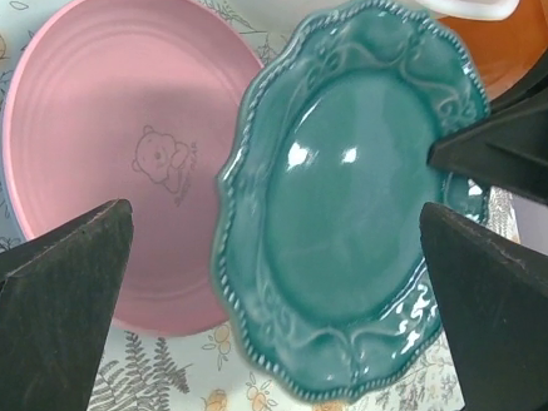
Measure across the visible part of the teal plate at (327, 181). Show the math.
Actual span ≈ 18.9 cm
Edges: (279, 381), (422, 11)
Span in the image = √((422 - 279)² + (381 - 11)²) = 397 px
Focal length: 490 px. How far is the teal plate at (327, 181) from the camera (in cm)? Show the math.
Distance from the camera = focal length · actual span / span in the image = 490 · 18.9 / 397 = 23.3 cm
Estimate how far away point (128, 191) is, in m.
0.28
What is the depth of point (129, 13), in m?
0.28
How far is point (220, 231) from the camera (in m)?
0.19
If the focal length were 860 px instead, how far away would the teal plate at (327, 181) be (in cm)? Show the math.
Distance from the camera = focal length · actual span / span in the image = 860 · 18.9 / 397 = 40.9 cm
